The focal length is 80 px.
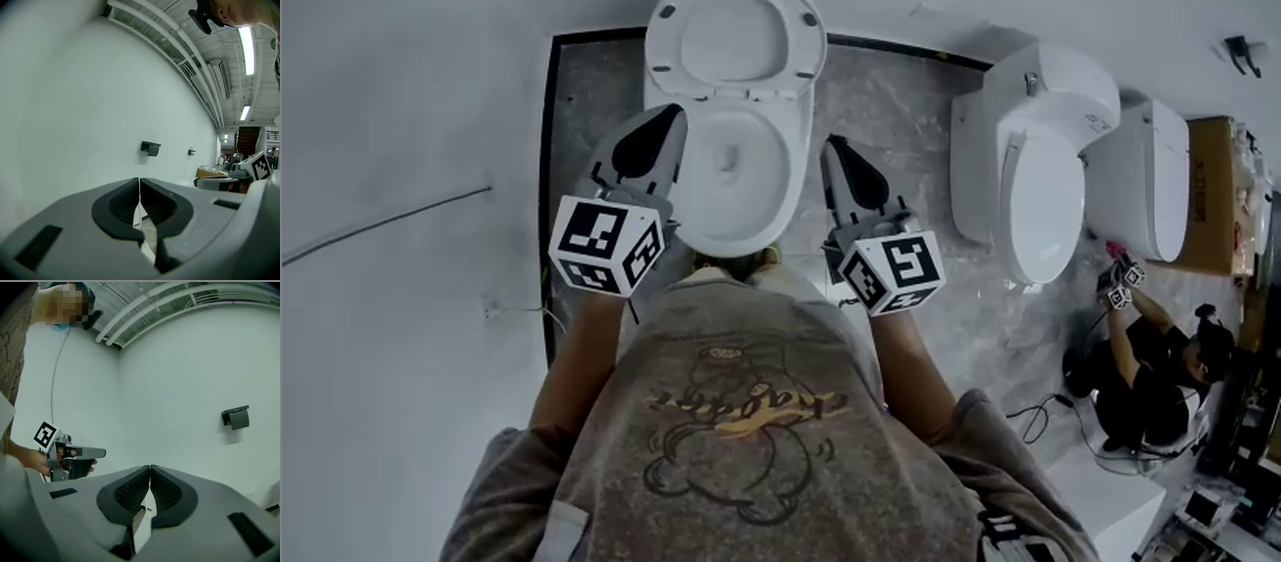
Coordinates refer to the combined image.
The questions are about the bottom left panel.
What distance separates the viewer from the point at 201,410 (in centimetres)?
52.3

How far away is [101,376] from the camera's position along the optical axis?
94.0cm

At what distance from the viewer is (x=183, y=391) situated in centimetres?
61.3

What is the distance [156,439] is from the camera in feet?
2.516

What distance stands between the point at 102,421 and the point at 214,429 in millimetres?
1026

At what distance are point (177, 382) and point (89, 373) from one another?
3.209 feet

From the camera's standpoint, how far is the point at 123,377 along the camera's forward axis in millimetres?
1114

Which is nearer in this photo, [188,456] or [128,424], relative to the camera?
[188,456]

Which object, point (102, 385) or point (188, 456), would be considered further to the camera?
point (102, 385)

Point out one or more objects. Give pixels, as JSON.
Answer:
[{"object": "dark paper holder", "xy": [236, 417]}]

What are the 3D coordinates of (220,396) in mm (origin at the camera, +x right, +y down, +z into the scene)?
(583, -191, 428)

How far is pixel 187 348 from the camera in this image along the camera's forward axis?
0.566m

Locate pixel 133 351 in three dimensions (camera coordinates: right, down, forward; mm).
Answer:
(-135, -1066, 1041)

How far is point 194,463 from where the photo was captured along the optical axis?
0.535 meters

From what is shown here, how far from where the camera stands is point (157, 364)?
77.6 centimetres

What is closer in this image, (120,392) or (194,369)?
(194,369)

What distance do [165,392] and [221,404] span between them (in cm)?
48.4

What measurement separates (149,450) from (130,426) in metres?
0.359
